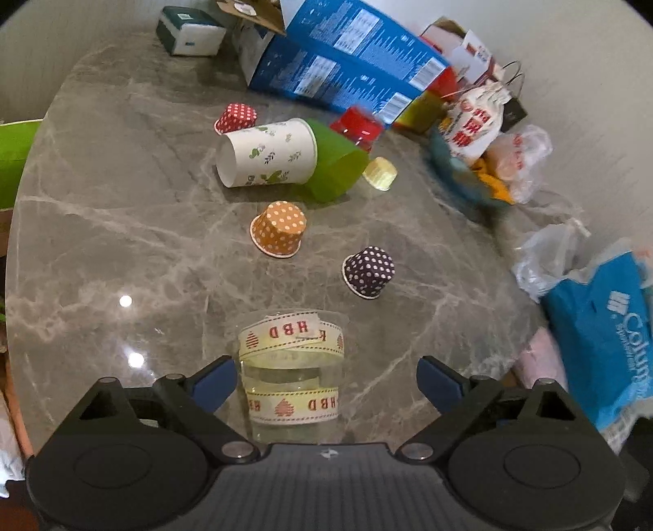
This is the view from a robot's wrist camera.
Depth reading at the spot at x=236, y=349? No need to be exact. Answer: Its depth is about 0.20 m.
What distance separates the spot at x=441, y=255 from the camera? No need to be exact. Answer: 0.41 m from the camera.
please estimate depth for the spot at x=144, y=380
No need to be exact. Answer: Estimated at 0.16 m.
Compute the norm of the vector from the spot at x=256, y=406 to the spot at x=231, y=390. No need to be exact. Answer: Roughly 0.03 m in a straight line.
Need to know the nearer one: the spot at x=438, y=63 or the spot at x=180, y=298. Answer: The nearer one is the spot at x=180, y=298.
